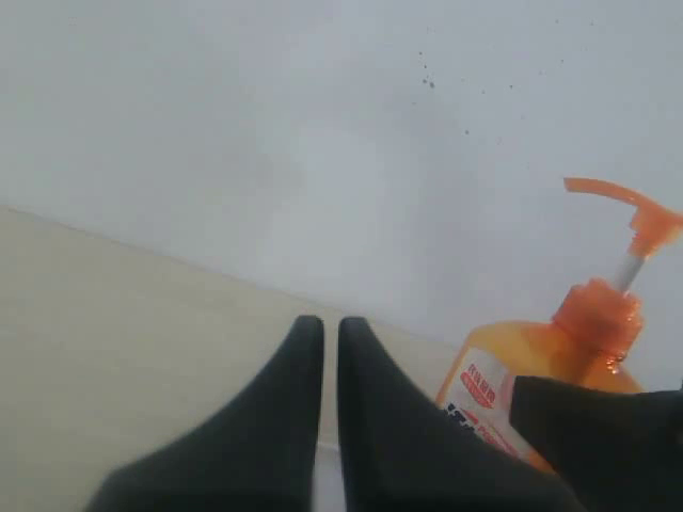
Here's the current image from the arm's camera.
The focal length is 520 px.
how far between the surface at <145, 93> and the white label at pixel <482, 393>
(Unit: centimetres) No need to be exact.
approx. 53 cm
Compare the depth of the white label at pixel <482, 393> and the surface at <403, 143>. Which is farther?
the surface at <403, 143>
The surface at <613, 362> or the surface at <145, 93>, which one's closer?
the surface at <613, 362>
How far back from the lens is the surface at <240, 197>, in centimetres? No need to be exact.
approx. 66 cm
